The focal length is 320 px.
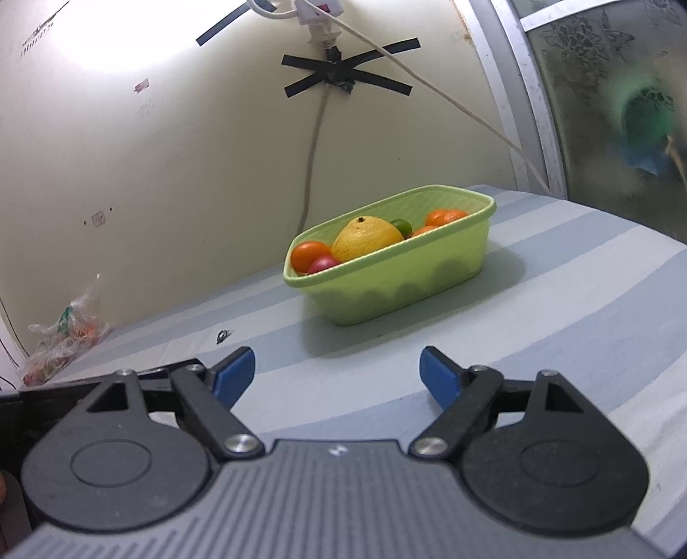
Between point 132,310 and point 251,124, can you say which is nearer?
point 251,124

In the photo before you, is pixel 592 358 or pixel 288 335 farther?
pixel 288 335

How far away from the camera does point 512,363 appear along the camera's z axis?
14.7 cm

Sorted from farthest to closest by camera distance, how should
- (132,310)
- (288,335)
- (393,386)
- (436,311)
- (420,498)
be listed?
1. (132,310)
2. (288,335)
3. (436,311)
4. (393,386)
5. (420,498)

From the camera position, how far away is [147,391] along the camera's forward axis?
0.078 metres

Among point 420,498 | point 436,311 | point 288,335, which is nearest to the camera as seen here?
point 420,498

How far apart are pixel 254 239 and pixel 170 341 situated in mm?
227

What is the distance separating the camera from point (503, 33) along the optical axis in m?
0.365

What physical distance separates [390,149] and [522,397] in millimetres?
473

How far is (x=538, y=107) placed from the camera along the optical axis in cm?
39.6

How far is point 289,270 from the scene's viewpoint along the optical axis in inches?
10.12

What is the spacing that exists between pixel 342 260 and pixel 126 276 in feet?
1.641

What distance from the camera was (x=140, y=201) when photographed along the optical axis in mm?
484

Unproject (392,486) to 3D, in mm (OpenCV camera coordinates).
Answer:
(9, 35, 45)

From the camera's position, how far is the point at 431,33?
1.340ft

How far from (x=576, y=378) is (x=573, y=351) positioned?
0.020 meters

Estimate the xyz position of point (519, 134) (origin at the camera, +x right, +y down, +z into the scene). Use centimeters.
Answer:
(30.9, -24.1, 44.1)

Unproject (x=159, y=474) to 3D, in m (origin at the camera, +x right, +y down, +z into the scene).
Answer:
(-0.032, 0.035, 0.043)

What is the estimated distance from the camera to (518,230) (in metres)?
0.277

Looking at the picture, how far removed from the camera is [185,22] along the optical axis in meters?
0.372

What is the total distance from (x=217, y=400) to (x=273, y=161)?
0.468 m

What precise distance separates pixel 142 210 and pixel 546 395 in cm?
60.5
